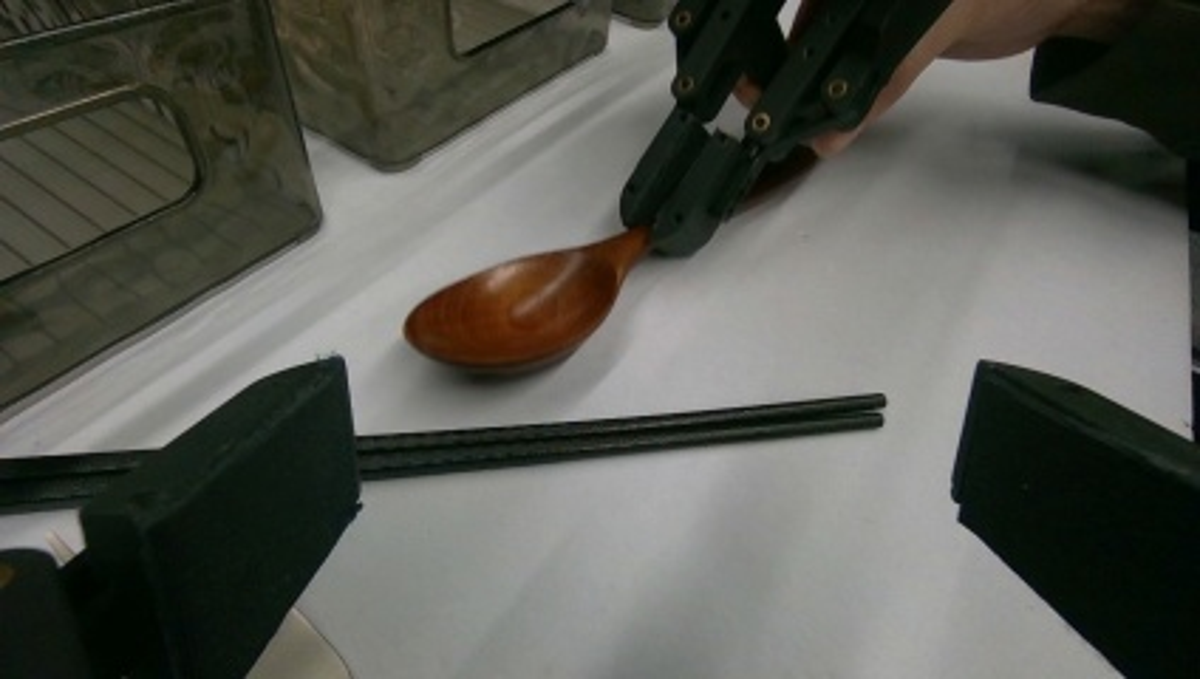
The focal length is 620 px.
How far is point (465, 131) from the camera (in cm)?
25.1
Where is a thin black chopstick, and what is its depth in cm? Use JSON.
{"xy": [46, 482], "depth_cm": 14.2}
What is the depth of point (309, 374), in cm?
7.9
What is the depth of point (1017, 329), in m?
0.21
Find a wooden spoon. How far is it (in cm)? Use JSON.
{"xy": [513, 318], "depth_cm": 16.7}
